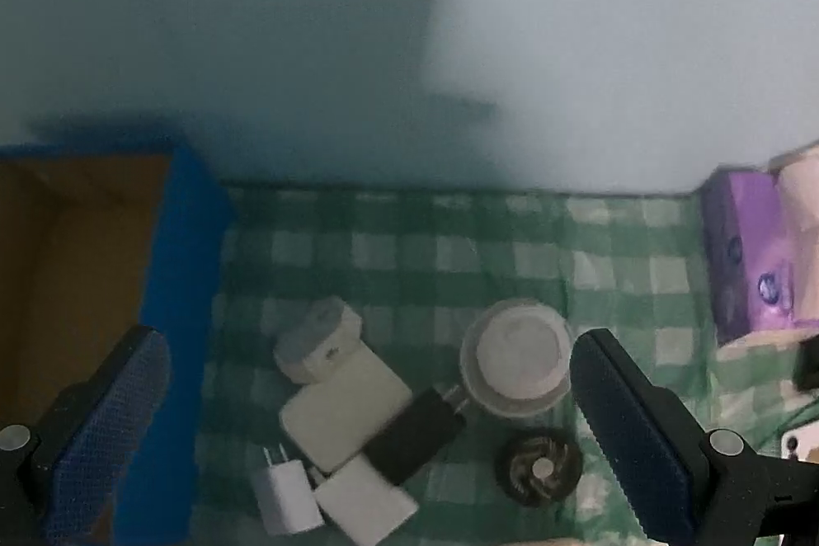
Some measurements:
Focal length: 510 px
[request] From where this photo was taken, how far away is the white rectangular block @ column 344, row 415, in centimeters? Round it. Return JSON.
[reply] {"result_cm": 34}
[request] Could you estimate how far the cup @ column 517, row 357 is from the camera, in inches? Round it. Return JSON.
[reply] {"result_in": 12}
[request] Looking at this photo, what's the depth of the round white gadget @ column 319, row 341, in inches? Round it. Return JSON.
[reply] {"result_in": 14}
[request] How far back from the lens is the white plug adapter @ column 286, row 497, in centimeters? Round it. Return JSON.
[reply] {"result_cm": 30}
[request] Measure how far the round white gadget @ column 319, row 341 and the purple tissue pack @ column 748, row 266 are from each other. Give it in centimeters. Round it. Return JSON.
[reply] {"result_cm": 33}
